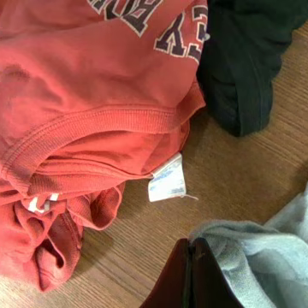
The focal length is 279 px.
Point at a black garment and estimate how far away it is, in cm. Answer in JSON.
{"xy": [250, 59], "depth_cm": 21.6}
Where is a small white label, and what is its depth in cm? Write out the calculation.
Position in the image: (167, 179)
Endpoints: (152, 179), (182, 175)
Apparent size = sqrt((182 - 152)**2 + (179 - 175)**2) = 30 px
Real size ~ 2.6 cm
Distance = focal length * real size / apparent size = 279 * 2.6 / 30 = 24.2 cm
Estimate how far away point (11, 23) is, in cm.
19.3
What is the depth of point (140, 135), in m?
0.204
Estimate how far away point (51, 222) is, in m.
0.216
